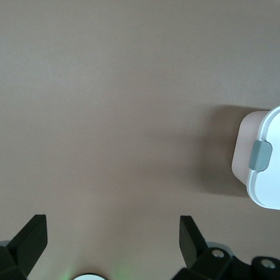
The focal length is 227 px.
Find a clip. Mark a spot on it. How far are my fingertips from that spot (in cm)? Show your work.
Where the fingertips would meet: pixel (113, 227), depth ≈ 16.4 cm
Clip: pixel (260, 156), depth ≈ 47.7 cm
Ahead = object depth − fingertip depth = 47.7 − 16.4 = 31.3 cm
Right of the fingertips ≈ 29.3 cm
Down from the fingertips ≈ -3.2 cm
Distance = √(ahead² + right² + down²) = √(31.3² + 29.3² + (-3.2)²) = 43.0 cm
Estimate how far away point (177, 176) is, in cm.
64.7
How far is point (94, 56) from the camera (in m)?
0.581
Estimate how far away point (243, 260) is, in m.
0.703
